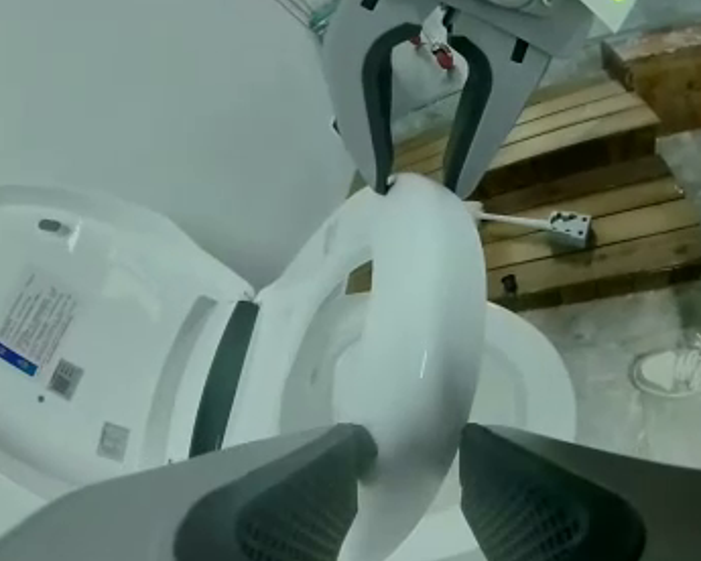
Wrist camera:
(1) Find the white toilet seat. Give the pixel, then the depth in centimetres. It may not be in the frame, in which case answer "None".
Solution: [421, 352], 10.3 cm
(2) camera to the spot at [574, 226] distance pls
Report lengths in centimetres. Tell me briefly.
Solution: Around 57.1 cm.
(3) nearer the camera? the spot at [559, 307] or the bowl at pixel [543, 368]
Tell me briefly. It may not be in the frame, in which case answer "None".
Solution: Going with the bowl at pixel [543, 368].
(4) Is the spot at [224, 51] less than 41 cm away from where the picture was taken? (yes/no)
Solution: no
